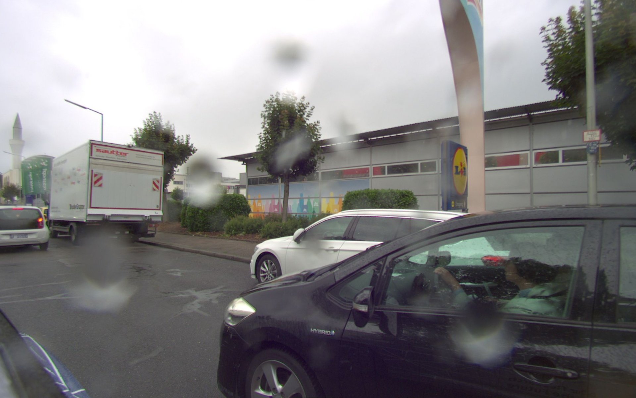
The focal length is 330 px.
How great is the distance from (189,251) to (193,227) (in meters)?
6.00

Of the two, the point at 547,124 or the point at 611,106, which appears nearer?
the point at 611,106

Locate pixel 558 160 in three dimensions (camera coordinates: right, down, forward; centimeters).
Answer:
(939, -139, 1263)

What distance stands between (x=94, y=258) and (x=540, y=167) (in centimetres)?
1602

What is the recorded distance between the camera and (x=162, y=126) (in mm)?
22540

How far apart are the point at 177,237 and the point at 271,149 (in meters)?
6.09

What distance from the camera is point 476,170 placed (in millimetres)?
10343

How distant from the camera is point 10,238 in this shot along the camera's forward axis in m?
10.00

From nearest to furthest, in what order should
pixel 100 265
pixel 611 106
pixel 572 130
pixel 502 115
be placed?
1. pixel 611 106
2. pixel 100 265
3. pixel 572 130
4. pixel 502 115

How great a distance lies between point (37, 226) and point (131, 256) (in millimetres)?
3273

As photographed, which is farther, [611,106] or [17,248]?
[17,248]

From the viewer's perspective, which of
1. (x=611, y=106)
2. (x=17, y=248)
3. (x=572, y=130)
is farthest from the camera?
(x=572, y=130)

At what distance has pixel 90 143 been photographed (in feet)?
37.4

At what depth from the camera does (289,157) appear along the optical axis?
14.5 metres

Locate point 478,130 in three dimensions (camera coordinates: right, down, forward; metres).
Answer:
(5.10, -2.01, 10.20)

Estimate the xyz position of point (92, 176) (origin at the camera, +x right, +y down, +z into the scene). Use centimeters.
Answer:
(-762, -70, 1143)

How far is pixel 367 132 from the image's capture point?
54.7 ft

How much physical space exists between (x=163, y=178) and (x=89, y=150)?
2602mm

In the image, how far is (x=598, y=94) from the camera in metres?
5.92

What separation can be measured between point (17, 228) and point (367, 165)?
48.9 feet

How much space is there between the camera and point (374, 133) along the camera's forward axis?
16.8m

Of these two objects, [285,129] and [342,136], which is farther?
[342,136]

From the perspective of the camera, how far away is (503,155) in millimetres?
13943
